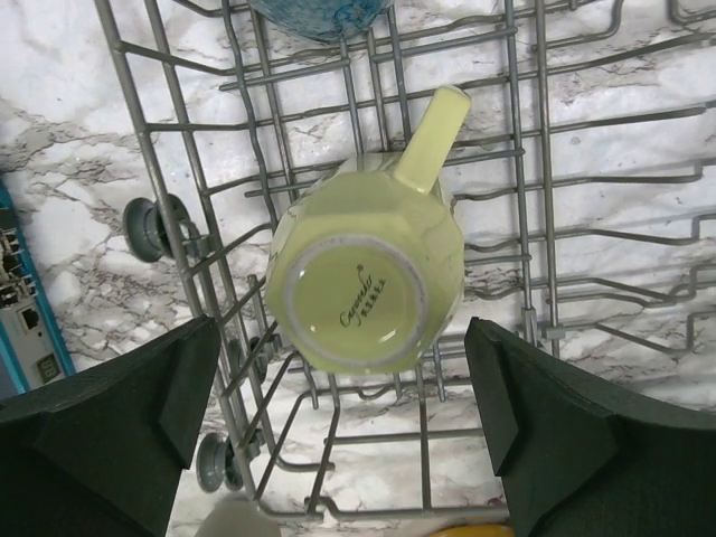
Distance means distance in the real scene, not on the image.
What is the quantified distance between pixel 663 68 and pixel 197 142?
252 millimetres

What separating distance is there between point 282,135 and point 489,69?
0.12m

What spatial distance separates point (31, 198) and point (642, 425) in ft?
1.09

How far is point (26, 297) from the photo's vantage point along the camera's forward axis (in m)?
0.28

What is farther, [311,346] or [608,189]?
[608,189]

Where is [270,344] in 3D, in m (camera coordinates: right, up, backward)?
(-0.054, -0.041, -0.256)

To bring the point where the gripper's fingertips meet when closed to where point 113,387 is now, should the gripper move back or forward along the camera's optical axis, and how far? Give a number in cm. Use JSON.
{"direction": "back", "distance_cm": 6.2}

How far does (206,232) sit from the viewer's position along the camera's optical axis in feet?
0.88

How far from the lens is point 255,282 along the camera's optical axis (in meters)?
0.25

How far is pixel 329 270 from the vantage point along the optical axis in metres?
0.14

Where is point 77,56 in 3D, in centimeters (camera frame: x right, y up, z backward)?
(-16.0, 12.3, -24.4)

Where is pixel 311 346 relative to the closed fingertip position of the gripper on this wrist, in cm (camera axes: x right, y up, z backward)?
(-1.0, -0.6, -0.2)

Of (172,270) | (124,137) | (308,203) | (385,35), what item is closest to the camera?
(308,203)

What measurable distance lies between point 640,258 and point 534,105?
0.11m

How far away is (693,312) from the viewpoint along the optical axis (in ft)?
0.84

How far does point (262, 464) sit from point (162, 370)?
247 millimetres

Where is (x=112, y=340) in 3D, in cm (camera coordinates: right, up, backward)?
(-17.3, -4.6, -30.1)

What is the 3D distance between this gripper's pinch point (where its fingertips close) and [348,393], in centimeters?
15.7

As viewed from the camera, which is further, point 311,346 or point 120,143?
point 120,143

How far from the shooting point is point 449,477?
31.3 centimetres

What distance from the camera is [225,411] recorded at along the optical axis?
0.653 feet

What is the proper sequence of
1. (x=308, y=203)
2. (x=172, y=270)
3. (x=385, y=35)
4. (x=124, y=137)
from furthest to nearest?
(x=172, y=270) → (x=124, y=137) → (x=385, y=35) → (x=308, y=203)

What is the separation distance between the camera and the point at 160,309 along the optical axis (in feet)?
0.95

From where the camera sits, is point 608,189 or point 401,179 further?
point 608,189

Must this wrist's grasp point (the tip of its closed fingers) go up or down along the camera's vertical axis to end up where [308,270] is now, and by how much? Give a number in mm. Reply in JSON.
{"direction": "up", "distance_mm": 20}

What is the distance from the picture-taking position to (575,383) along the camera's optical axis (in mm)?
89

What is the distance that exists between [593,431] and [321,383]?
0.24m
